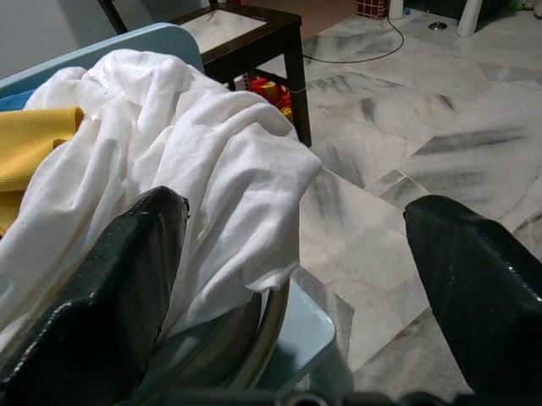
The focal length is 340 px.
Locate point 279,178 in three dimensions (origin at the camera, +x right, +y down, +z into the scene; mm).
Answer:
(3, -13, 198)

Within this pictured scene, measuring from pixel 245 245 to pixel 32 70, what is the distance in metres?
0.34

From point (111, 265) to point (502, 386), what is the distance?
0.250 ft

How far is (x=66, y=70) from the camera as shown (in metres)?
0.29

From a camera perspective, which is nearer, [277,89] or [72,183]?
[72,183]

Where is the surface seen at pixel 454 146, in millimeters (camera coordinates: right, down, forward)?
(528, -159, 987)

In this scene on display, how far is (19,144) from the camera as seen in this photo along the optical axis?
209mm

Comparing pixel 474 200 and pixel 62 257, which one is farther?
pixel 474 200

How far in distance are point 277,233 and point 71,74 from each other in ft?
0.79

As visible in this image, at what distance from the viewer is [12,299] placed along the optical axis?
0.484ft

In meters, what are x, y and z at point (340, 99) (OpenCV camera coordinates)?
(0.241, -0.369, 1.229)

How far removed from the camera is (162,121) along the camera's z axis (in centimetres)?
23.3

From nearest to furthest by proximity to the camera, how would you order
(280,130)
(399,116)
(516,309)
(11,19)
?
(516,309), (280,130), (11,19), (399,116)

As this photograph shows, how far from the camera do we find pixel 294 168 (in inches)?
8.26

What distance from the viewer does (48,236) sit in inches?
6.08

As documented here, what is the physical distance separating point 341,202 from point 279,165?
0.75m

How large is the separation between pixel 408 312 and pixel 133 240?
783 mm

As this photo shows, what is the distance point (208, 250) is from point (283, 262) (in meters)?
0.04

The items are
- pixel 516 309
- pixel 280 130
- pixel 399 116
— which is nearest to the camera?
pixel 516 309

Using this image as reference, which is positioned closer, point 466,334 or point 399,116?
point 466,334

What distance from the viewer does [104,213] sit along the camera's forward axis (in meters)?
0.17

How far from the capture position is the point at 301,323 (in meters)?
0.47

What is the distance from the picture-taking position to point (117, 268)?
0.06 m
